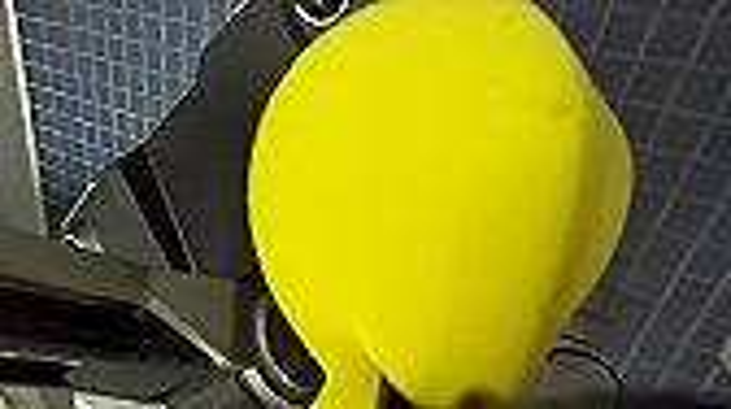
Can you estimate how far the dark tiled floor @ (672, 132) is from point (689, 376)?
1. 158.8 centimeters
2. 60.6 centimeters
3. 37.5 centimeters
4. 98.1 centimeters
3. 37.5 centimeters
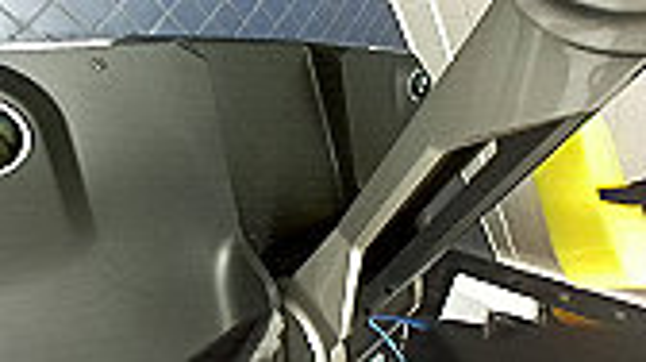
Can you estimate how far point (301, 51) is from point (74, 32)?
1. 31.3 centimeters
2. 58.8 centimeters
1. 31.3 centimeters
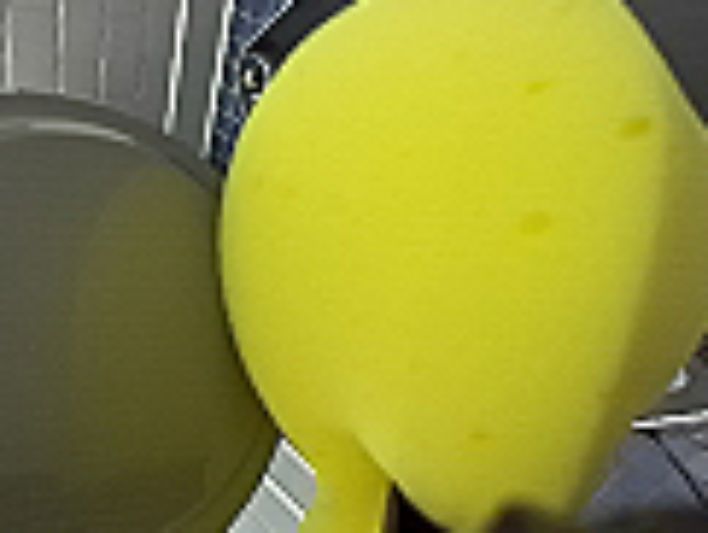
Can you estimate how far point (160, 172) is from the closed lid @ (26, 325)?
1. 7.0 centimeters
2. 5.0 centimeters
2. 5.0 centimeters
